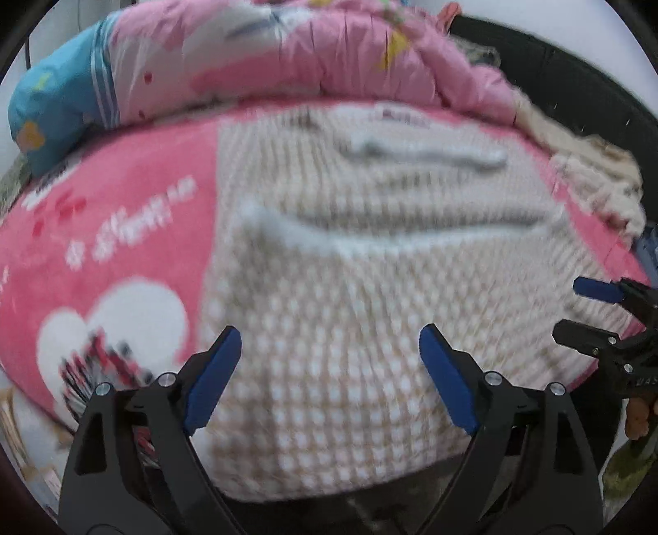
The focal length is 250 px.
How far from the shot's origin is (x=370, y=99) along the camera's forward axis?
1.469 ft

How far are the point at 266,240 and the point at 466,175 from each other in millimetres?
216

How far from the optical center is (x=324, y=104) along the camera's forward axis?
0.409 meters

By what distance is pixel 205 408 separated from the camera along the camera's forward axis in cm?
7.0

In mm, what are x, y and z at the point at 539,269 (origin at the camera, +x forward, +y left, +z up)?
(179, -196, -5)

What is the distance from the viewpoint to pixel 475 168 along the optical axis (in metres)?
0.250

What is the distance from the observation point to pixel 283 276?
6.14 inches

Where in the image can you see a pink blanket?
(123, 231)

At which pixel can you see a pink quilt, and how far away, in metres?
(288,54), 0.327 metres

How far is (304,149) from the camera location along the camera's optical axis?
0.224 m

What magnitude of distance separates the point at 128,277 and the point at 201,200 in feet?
0.340

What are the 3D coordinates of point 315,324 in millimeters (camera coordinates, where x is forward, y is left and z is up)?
(146, 9, -35)

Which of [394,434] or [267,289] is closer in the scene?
[394,434]

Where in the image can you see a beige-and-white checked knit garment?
[370, 288]

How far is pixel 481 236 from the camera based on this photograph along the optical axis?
0.598ft

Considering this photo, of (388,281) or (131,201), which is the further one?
(131,201)

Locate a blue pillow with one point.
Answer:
(58, 107)

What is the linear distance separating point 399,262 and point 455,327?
0.059m

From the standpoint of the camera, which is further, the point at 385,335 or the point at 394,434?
the point at 385,335

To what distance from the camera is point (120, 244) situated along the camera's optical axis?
18.2 cm

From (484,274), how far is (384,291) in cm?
8.4
